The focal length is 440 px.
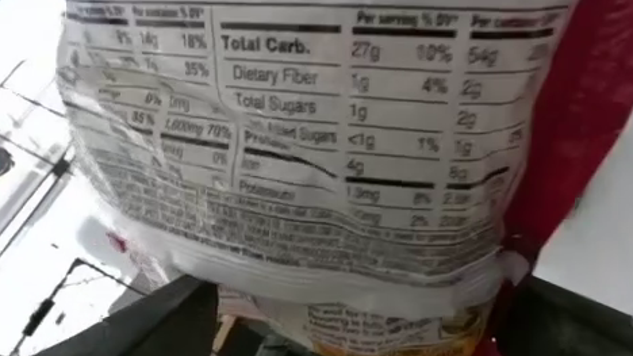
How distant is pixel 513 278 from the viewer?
8.5 cm

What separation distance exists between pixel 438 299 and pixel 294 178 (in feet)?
0.11

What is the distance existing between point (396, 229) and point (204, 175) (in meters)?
0.04

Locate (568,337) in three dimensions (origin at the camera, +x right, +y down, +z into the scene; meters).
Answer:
(0.043, 0.027, 0.073)

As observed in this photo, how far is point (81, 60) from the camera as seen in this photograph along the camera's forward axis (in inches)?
3.14

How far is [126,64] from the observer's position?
77 millimetres

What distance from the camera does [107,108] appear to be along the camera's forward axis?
8.0 centimetres

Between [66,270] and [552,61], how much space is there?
2.85 meters

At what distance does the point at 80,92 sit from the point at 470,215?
0.238 ft

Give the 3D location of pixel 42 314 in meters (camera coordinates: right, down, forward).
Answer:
(-1.526, 0.761, 2.382)

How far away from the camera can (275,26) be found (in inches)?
2.56

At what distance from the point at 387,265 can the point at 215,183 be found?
0.03m

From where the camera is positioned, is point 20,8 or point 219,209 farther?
point 20,8

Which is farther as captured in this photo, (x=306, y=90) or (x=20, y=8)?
(x=20, y=8)

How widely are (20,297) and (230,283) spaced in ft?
9.31

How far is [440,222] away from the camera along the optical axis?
71mm

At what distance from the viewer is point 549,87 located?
2.62 inches

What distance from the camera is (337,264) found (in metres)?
0.08

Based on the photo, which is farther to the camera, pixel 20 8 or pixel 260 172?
pixel 20 8

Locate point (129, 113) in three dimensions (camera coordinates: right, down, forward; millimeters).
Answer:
(-34, -12, 79)

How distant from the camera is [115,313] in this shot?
0.245ft
